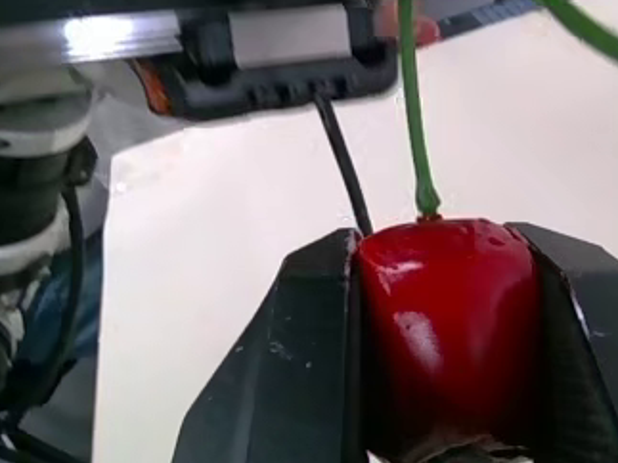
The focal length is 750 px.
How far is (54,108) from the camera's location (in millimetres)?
239

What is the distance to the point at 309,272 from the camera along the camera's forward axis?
0.077m

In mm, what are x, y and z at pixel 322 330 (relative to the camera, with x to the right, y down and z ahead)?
(1, 9, 69)

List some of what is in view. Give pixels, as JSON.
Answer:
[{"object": "green stem", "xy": [414, 94]}]

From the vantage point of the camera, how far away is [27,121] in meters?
0.238

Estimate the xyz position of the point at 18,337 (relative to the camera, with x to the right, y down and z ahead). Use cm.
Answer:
(-11.1, 4.1, 30.1)

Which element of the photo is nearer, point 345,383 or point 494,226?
point 345,383

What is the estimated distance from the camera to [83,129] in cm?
25.1

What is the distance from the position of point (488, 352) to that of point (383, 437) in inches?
0.57

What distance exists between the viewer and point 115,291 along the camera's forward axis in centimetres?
49.5

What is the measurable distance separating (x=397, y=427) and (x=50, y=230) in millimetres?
224

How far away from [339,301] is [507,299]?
0.061 feet

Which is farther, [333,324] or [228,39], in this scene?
[228,39]

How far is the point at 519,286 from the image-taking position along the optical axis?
0.078 m

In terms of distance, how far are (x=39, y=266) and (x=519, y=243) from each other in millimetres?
237

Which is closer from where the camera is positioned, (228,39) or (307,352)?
(307,352)

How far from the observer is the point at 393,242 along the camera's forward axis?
83mm

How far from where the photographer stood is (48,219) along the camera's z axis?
0.271m
